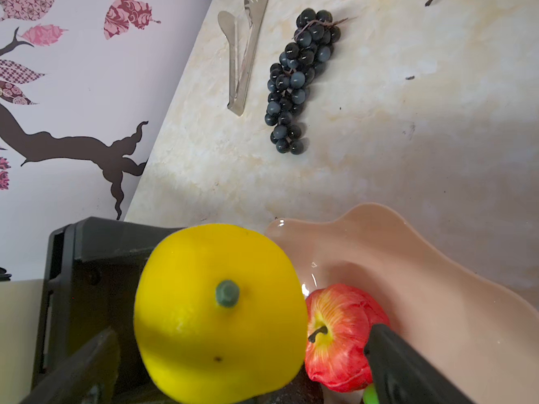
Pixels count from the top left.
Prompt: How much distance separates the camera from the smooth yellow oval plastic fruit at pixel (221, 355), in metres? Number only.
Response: 0.082

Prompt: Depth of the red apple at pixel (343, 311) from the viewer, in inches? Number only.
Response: 7.7

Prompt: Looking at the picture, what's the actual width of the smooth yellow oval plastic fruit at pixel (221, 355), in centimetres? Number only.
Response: 5.6

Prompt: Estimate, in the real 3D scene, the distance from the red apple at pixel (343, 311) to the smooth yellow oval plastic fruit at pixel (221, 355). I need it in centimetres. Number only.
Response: 14.4

